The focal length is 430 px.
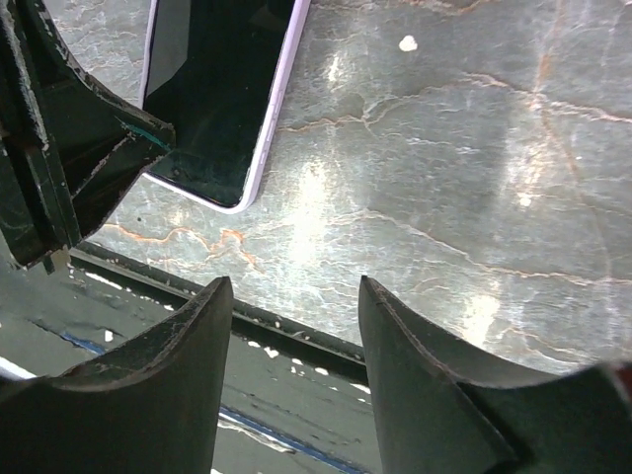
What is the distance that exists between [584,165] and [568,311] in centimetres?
6.4

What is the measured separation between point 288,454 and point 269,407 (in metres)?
0.034

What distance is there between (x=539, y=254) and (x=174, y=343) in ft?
0.531

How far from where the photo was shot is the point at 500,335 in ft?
0.668

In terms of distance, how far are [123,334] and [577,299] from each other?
0.892 ft

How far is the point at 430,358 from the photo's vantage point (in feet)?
0.260

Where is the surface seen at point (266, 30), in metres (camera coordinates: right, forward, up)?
(-0.022, 0.189, 0.092)

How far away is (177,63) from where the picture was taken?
0.682 ft

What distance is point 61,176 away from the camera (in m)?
0.141

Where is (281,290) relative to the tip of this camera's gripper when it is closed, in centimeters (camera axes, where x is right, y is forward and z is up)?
(-1.2, 9.0, -1.2)

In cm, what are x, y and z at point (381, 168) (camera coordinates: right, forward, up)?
(3.1, 20.0, 3.2)

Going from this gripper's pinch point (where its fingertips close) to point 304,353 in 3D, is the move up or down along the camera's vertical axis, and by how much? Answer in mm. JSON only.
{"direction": "down", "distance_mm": 49}

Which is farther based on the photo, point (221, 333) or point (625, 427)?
point (221, 333)

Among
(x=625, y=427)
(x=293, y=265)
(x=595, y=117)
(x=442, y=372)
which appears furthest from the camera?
(x=293, y=265)

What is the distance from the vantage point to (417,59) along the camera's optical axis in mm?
182

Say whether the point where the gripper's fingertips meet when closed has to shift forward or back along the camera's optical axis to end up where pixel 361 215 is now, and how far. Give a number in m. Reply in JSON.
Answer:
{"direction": "forward", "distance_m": 0.061}

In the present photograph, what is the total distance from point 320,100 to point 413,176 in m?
0.056

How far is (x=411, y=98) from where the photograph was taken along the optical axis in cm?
18.7

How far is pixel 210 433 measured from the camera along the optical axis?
107 millimetres

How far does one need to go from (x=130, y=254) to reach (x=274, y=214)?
110 millimetres

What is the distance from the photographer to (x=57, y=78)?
0.439 ft

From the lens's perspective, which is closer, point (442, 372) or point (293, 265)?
point (442, 372)

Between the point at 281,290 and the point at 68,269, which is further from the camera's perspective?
the point at 68,269

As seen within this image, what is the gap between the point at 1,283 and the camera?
325mm

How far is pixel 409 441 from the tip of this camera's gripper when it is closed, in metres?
0.076

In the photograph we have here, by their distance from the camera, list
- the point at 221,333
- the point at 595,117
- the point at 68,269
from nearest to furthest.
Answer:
the point at 221,333 → the point at 595,117 → the point at 68,269

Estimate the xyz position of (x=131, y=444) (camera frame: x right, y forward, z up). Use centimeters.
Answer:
(-2.6, 5.8, -2.9)
